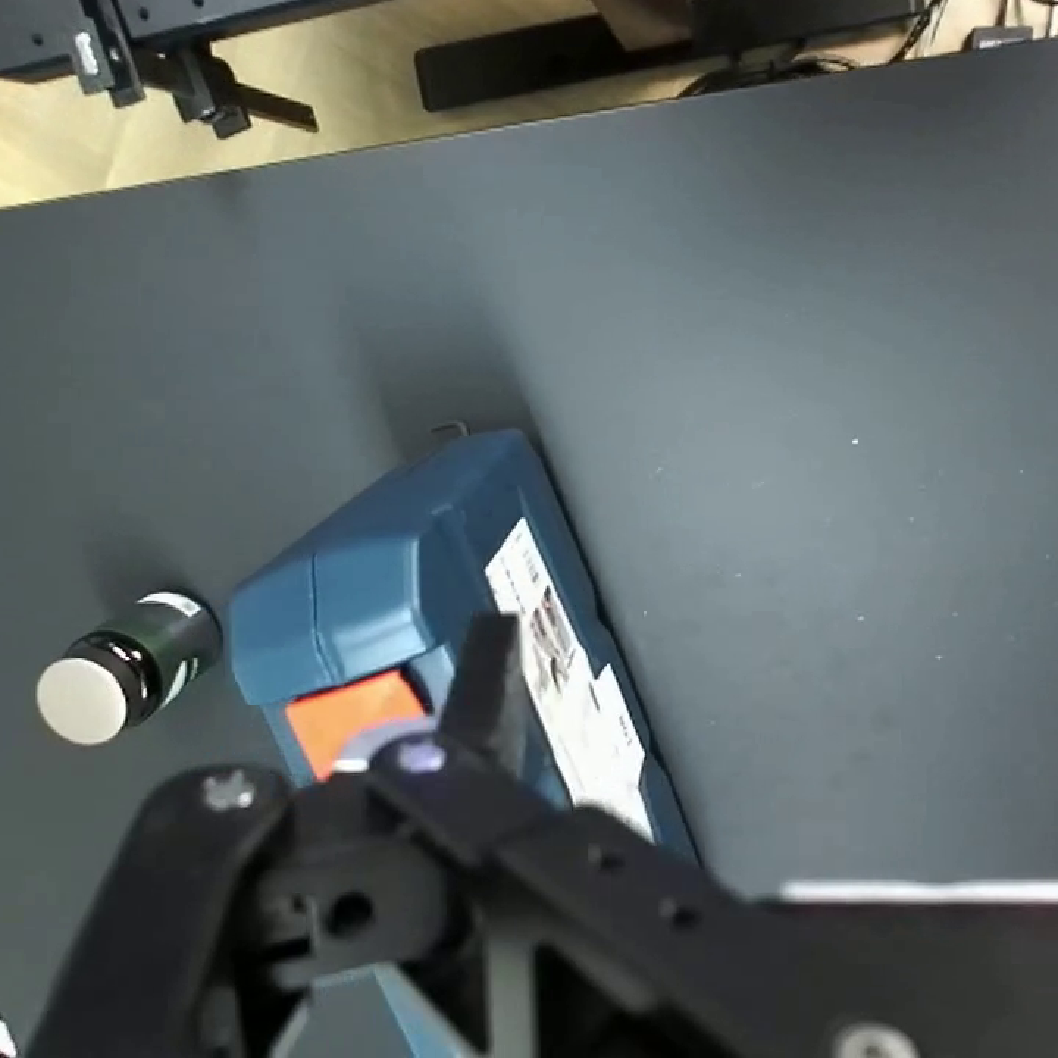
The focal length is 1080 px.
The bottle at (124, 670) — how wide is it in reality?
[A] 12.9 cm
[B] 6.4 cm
B
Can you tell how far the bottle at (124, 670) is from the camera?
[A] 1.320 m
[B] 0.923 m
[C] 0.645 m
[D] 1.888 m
C
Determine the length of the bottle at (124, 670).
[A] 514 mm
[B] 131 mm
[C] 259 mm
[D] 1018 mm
B
